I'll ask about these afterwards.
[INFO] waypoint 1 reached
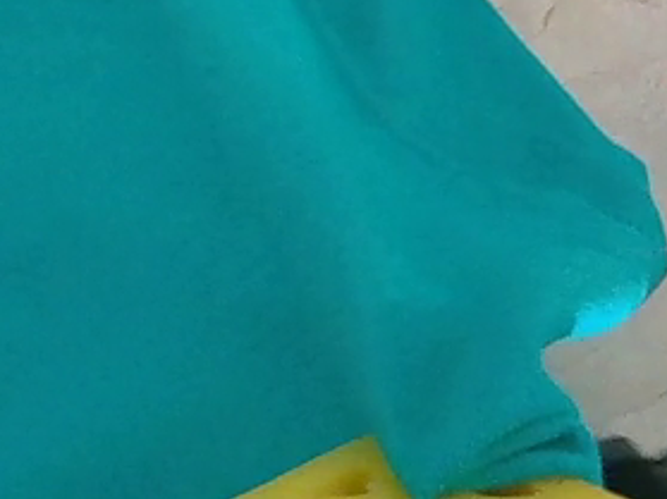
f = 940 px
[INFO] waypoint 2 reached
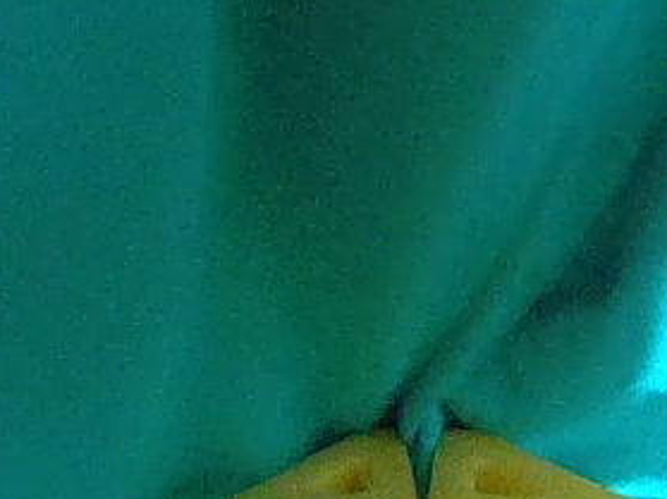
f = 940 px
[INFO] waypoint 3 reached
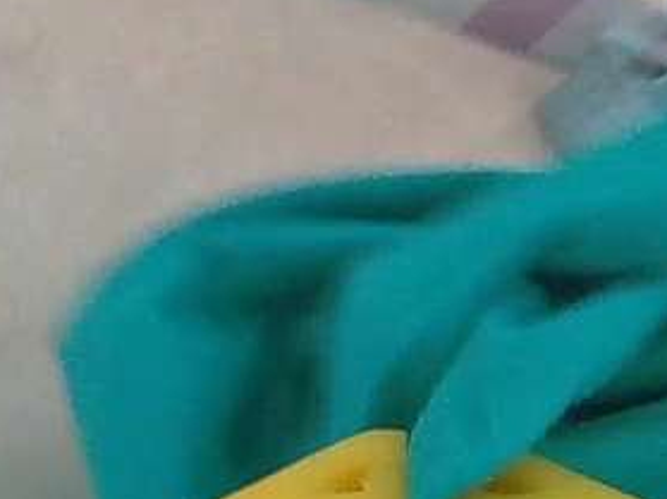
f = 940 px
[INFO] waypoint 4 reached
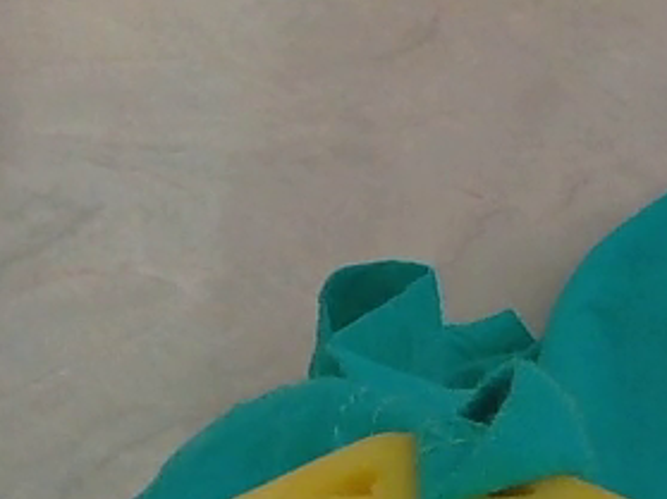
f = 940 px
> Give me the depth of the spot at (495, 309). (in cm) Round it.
about 45 cm
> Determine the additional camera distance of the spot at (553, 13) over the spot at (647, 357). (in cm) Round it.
about 17 cm
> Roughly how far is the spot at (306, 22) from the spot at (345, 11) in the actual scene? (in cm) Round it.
about 3 cm
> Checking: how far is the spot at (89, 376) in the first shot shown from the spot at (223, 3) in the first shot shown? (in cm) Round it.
about 10 cm
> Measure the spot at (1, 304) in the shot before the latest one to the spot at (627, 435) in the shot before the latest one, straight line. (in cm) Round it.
about 31 cm
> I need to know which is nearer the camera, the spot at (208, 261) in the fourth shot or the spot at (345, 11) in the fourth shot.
the spot at (208, 261) in the fourth shot
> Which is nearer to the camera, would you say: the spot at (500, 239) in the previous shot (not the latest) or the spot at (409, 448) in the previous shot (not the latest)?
the spot at (409, 448) in the previous shot (not the latest)
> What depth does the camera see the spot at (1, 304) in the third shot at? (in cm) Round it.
about 36 cm
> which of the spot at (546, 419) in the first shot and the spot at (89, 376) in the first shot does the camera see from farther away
the spot at (89, 376) in the first shot
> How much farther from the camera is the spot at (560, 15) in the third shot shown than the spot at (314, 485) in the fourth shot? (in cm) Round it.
68 cm
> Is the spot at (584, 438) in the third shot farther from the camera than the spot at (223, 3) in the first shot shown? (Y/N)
N
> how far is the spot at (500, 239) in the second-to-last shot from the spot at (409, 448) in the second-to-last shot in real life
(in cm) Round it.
about 3 cm
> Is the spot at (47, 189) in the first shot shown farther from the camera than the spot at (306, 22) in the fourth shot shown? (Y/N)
N
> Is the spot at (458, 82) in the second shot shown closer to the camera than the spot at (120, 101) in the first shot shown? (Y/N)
Y
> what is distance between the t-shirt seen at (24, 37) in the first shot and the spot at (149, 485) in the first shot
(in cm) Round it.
about 11 cm
